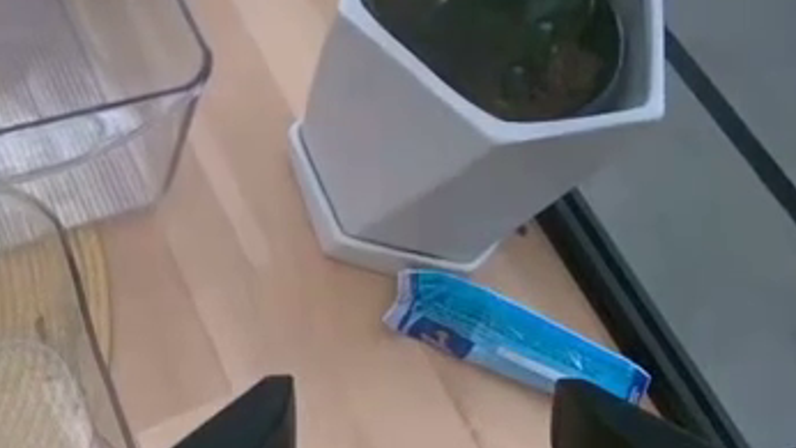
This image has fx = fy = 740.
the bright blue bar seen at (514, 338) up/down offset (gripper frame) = 4 inches down.
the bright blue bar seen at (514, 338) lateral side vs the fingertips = Right.
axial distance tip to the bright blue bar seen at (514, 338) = 9 inches.
